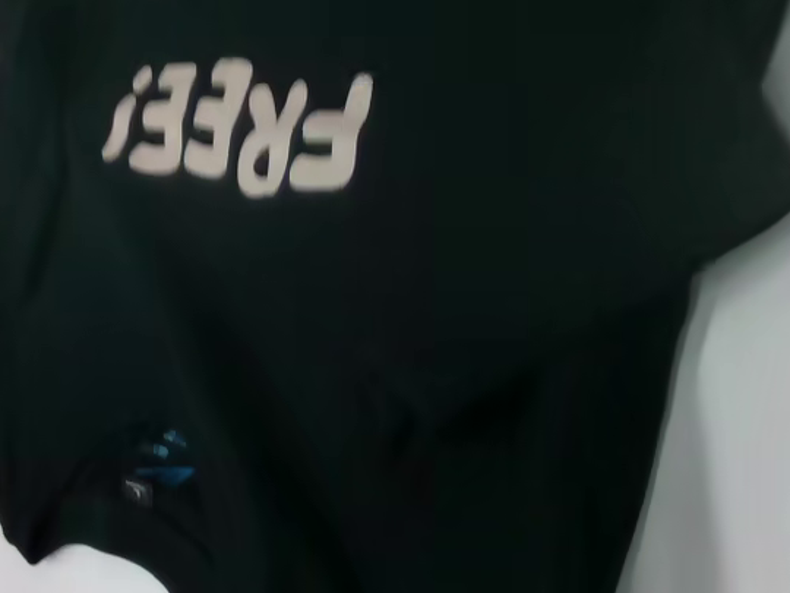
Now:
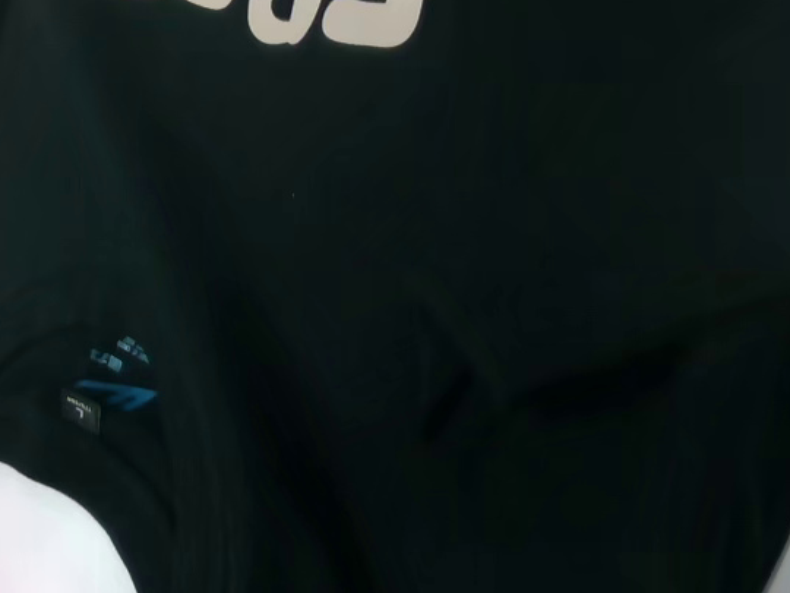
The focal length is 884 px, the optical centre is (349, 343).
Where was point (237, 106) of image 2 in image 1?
[236, 245]
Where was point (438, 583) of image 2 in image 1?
[404, 576]
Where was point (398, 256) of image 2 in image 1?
[355, 338]
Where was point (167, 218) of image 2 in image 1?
[191, 334]
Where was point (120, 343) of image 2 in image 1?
[165, 435]
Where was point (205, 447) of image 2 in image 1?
[228, 500]
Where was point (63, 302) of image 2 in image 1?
[120, 410]
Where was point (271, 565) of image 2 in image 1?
[281, 580]
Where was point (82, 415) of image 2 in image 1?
[139, 494]
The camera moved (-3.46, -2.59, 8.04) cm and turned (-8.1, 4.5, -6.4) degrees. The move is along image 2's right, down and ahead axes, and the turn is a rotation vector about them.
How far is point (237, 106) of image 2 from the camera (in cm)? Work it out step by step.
Same point in image 1: (236, 245)
Lens distortion: small
Without the rotation = (236, 245) rotated by (8.1, -4.5, 6.4) degrees = (180, 97)
Parallax in x = 180 − 237 = -57 px
Pixels from centre = 180 − 349 = -169 px
Depth = (focal length × move right − pixels from centre × move ahead) / parallax = (884 × (-3.46) − (-169) × 8.04) / (-57) = (-3058.64 − (-1358.76)) / (-57) = -1699.88 / (-57) = 29.8 cm
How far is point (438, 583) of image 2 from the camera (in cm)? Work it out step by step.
Same point in image 1: (404, 576)
Lens distortion: small
Without the rotation = (404, 576) rotated by (8.1, -4.5, 6.4) degrees = (315, 447)
Parallax in y = 447 − 583 = -136 px
Pixels from centre = 447 − 343 = 104 px
Depth = (focal length × move down − pixels from centre × move ahead) / parallax = (884 × (-2.59) − 104 × 8.04) / (-136) = (-2289.56 − 836.16) / (-136) = -3125.72 / (-136) = 23.0 cm
